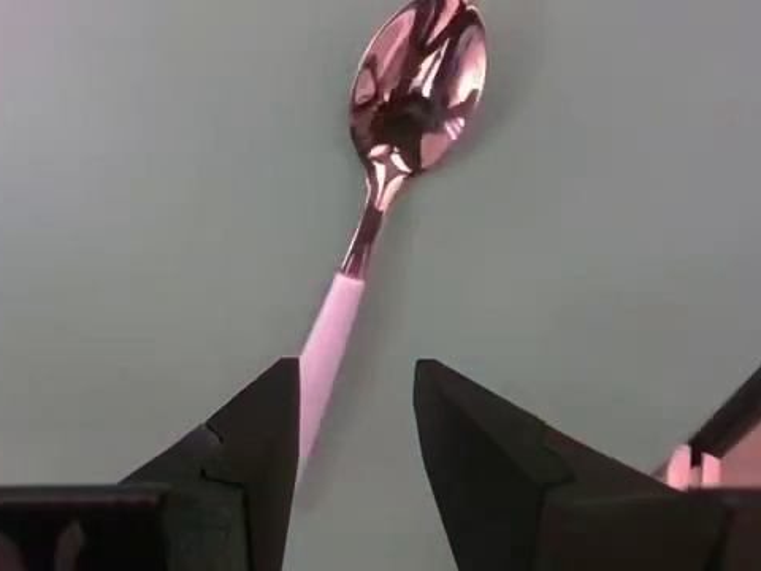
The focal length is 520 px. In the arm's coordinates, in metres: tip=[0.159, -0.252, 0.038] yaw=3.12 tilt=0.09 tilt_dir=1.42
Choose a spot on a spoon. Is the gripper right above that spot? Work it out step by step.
Spoon: pixel (367, 214)
Spot straight below the gripper: (349, 297)
Offset right in the picture ≈ 0.003 m
Offset up in the picture ≈ 0.024 m
Picture right, in the arm's axes = (cos(yaw), sin(yaw)) = (cos(3.12), sin(3.12)) = (-1.000, 0.022)
Picture up, in the arm's axes = (-sin(yaw), cos(yaw)) = (-0.022, -1.000)
Move = offset right * picture right + offset up * picture up = 0.003 * (-1.000, 0.022) + 0.024 * (-0.022, -1.000) = (-0.004, -0.024) m
New position = tip + move = (0.159, -0.252) + (-0.004, -0.024) = (0.155, -0.276) m
Distance to move = sqrt((-0.004)^2 + (-0.024)^2) = 0.024 m
Lined up (within 0.02 m)? 0.024 >= 0.02, so no
